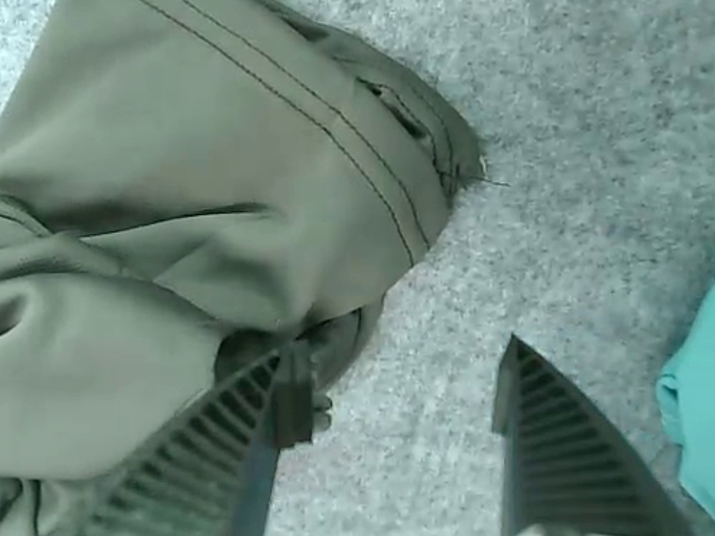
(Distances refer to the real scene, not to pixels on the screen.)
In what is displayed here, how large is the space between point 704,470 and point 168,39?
19.7cm

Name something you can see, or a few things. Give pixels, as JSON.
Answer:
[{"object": "olive shirt", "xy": [178, 223]}]

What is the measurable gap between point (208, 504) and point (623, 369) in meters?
0.17

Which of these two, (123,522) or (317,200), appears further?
(317,200)

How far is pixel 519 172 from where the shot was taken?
196 mm

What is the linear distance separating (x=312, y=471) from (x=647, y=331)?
123 millimetres

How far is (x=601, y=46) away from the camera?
18.6cm

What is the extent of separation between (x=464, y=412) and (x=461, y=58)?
11.7 cm

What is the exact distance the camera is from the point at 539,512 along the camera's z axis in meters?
0.09

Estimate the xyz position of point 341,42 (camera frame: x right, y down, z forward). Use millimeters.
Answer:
(-4, -64, 184)

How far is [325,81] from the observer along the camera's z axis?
183 millimetres

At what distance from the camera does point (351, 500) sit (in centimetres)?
24.0

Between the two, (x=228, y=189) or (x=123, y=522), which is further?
(x=228, y=189)

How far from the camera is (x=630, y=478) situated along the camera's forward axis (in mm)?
90

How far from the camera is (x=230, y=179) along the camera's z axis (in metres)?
0.19

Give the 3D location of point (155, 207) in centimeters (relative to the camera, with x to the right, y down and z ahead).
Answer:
(-6.1, -1.8, 19.6)

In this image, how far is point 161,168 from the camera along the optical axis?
0.625ft

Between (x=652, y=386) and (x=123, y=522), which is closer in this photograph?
(x=123, y=522)
